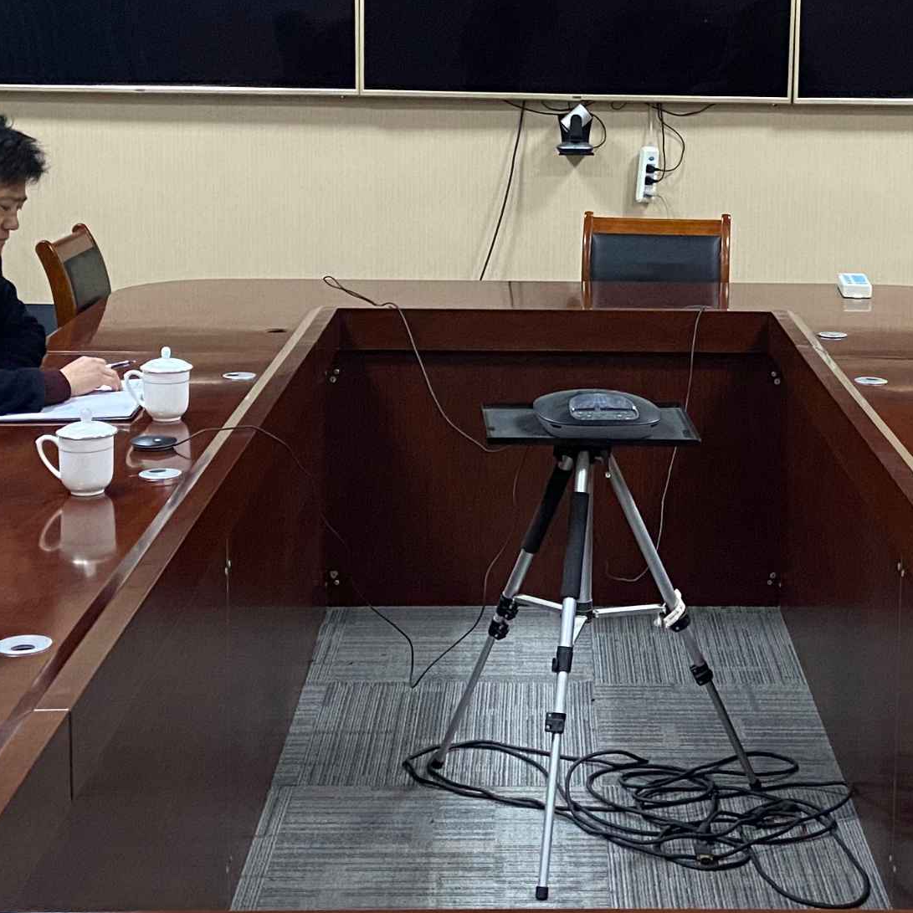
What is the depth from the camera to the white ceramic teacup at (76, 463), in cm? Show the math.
Opposite edges: (37, 454), (114, 454)
Real size across the line of sight ~ 10.5 cm
Size in pixels = 114 - 37 = 77 px
Focal length ~ 1760 px
Distance = focal length * real size / size in pixels = 1760 * 10.5 / 77 = 240.0 cm
